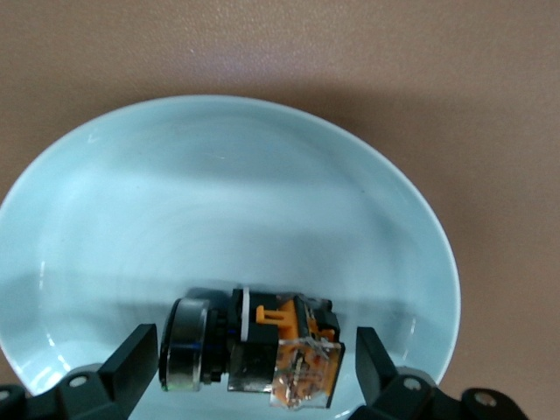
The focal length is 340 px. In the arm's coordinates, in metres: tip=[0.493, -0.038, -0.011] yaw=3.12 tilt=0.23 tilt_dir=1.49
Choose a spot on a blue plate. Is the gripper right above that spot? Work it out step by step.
Blue plate: pixel (105, 219)
Spot straight below the gripper: (259, 334)
Gap right in the image ≈ -0.059 m
Gap up in the image ≈ 0.064 m
Image right, in the arm's axes = (cos(yaw), sin(yaw)) = (cos(3.12), sin(3.12)) = (-1.000, 0.022)
Image up, in the arm's axes = (-sin(yaw), cos(yaw)) = (-0.022, -1.000)
Move = gap right × image right + gap up × image up = -0.059 × (-1.000, 0.022) + 0.064 × (-0.022, -1.000) = (0.058, -0.065) m
Goal = tip + move = (0.493, -0.038) + (0.058, -0.065) = (0.551, -0.103) m
Distance to move = √(0.058² + (-0.065)²) = 0.087 m
Lined up (within 0.02 m)? 0.087 ≥ 0.02, so no
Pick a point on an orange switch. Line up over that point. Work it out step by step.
Orange switch: pixel (254, 350)
Spot straight below the gripper: (259, 334)
Gap right in the image ≈ 0.002 m
Gap up in the image ≈ 0.022 m (as if seen from straight overhead; perspective puts the point's pixel below the landing spot)
Image right, in the arm's axes = (cos(yaw), sin(yaw)) = (cos(3.12), sin(3.12)) = (-1.000, 0.022)
Image up, in the arm's axes = (-sin(yaw), cos(yaw)) = (-0.022, -1.000)
Move = gap right × image right + gap up × image up = 0.002 × (-1.000, 0.022) + 0.022 × (-0.022, -1.000) = (-0.002, -0.022) m
Goal = tip + move = (0.493, -0.038) + (-0.002, -0.022) = (0.491, -0.060) m
Distance to move = √((-0.002)² + (-0.022)²) = 0.022 m
Lined up before moving (within 0.02 m)? 0.022 ≥ 0.02, so no
